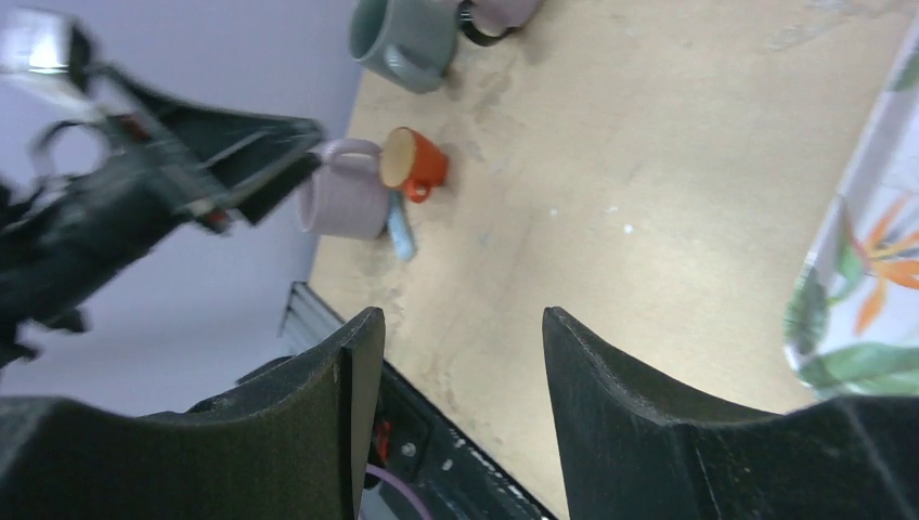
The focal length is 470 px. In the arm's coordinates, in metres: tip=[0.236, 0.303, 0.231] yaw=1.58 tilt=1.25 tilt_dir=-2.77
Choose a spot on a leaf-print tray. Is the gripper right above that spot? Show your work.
Leaf-print tray: at (853, 306)
Going straight down, the gripper lands at: (719, 337)
Error right in the picture ≈ 0.070 m
Error up in the picture ≈ 0.013 m
Picture right, in the arm's axes = (cos(yaw), sin(yaw)) = (cos(1.58), sin(1.58)) = (-0.009, 1.000)
Picture up, in the arm's axes = (-sin(yaw), cos(yaw)) = (-1.000, -0.009)
Move = error right · picture right + error up · picture up = 0.070 · (-0.009, 1.000) + 0.013 · (-1.000, -0.009) = (-0.014, 0.070) m
New position = tip + move = (0.236, 0.303) + (-0.014, 0.070) = (0.222, 0.373) m
Length of the move = √((-0.014)² + 0.070²) = 0.071 m
Lined up (within 0.02 m)? 0.071 ≥ 0.02, so no
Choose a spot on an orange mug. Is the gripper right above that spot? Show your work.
Orange mug: at (413, 159)
Going straight down, the gripper lands at: (719, 337)
Error right in the picture ≈ -0.242 m
Error up in the picture ≈ 0.179 m
Picture right, in the arm's axes = (cos(yaw), sin(yaw)) = (cos(1.58), sin(1.58)) = (-0.009, 1.000)
Picture up, in the arm's axes = (-sin(yaw), cos(yaw)) = (-1.000, -0.009)
Move = error right · picture right + error up · picture up = -0.242 · (-0.009, 1.000) + 0.179 · (-1.000, -0.009) = (-0.177, -0.244) m
New position = tip + move = (0.236, 0.303) + (-0.177, -0.244) = (0.059, 0.059) m
Length of the move = √((-0.177)² + (-0.244)²) = 0.301 m
Lined up (within 0.02 m)? 0.301 ≥ 0.02, so no
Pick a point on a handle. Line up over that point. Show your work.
Handle: at (423, 80)
Going straight down, the gripper lands at: (719, 337)
Error right in the picture ≈ -0.249 m
Error up in the picture ≈ 0.275 m
Picture right, in the arm's axes = (cos(yaw), sin(yaw)) = (cos(1.58), sin(1.58)) = (-0.009, 1.000)
Picture up, in the arm's axes = (-sin(yaw), cos(yaw)) = (-1.000, -0.009)
Move = error right · picture right + error up · picture up = -0.249 · (-0.009, 1.000) + 0.275 · (-1.000, -0.009) = (-0.273, -0.251) m
New position = tip + move = (0.236, 0.303) + (-0.273, -0.251) = (-0.037, 0.052) m
Length of the move = √((-0.273)² + (-0.251)²) = 0.371 m
Lined up already (within 0.02 m)? 0.371 ≥ 0.02, so no
